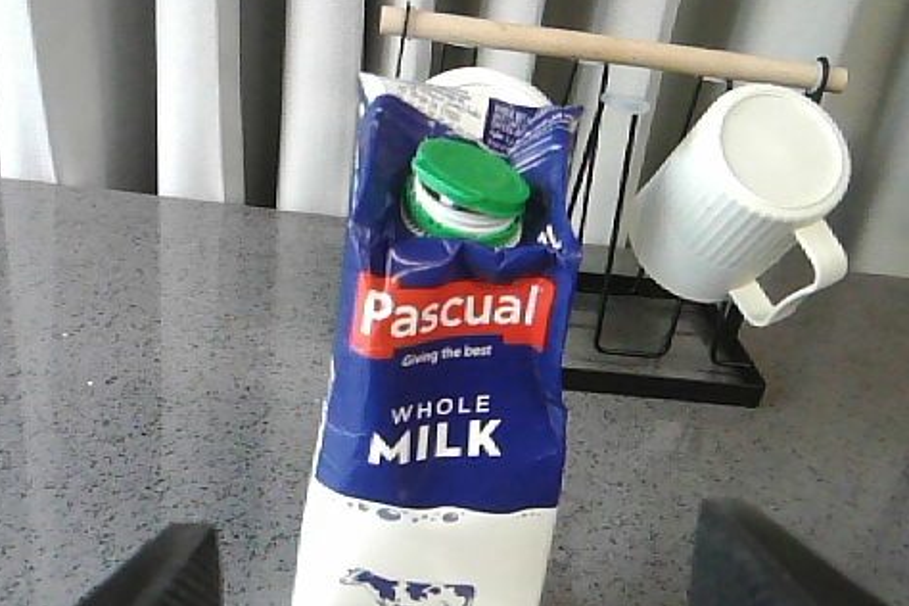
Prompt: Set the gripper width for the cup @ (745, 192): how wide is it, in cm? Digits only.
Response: 9.8

